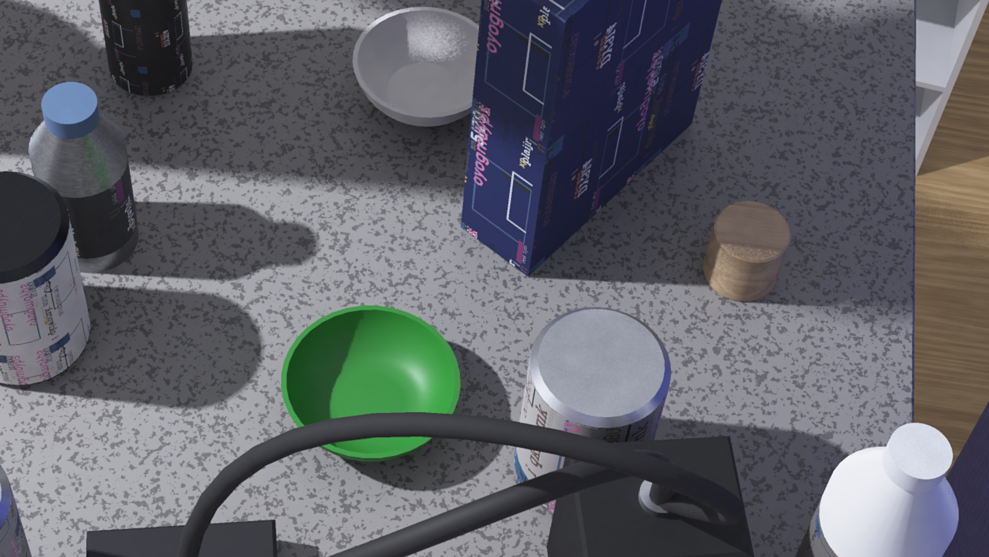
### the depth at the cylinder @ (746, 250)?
43.2 inches

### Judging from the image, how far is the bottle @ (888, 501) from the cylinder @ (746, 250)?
9.8 inches

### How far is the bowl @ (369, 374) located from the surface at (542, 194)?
5.7 inches

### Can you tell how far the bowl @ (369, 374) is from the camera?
42.3 inches

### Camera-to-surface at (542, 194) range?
41.8 inches

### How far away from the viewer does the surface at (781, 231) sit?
43.5 inches

